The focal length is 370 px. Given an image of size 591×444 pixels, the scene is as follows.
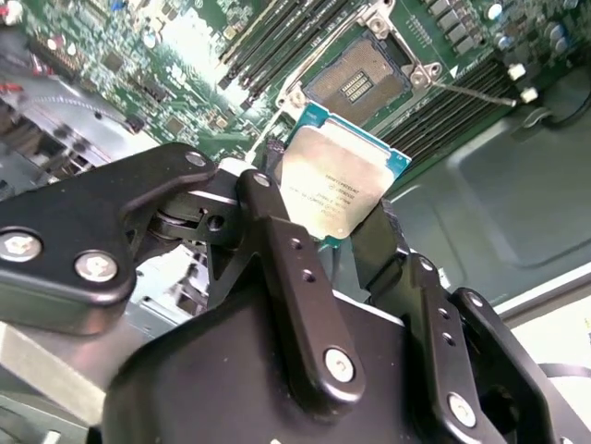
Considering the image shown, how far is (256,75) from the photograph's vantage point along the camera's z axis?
25.4 centimetres

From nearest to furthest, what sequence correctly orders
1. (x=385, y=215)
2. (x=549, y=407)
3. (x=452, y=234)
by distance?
1. (x=549, y=407)
2. (x=385, y=215)
3. (x=452, y=234)

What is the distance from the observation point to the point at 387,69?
250mm

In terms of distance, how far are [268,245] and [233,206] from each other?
0.03 metres

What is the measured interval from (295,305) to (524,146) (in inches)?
9.56

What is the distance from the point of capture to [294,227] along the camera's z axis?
93 mm

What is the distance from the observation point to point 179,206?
9.9 cm

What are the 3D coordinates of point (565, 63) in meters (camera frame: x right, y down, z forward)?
(0.184, -0.106, 0.245)

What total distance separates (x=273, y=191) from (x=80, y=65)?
232 millimetres

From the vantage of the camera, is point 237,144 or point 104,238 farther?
point 237,144

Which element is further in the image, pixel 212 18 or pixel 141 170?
pixel 212 18

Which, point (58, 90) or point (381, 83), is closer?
point (381, 83)

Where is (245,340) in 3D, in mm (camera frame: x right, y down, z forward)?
(-9, 22, 66)

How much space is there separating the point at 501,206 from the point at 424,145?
0.08 meters

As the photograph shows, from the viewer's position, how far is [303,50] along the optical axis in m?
0.25

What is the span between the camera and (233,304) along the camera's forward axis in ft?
0.24

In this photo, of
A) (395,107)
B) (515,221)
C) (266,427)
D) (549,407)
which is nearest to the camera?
(266,427)

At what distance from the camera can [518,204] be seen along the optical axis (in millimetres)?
217

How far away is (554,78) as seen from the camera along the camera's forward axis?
0.25m

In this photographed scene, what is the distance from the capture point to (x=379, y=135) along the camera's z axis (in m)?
0.28

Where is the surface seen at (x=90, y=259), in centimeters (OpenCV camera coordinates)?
(-3.5, 0.7, 6.1)

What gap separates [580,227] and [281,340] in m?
0.19

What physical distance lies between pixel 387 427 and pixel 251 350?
28 mm
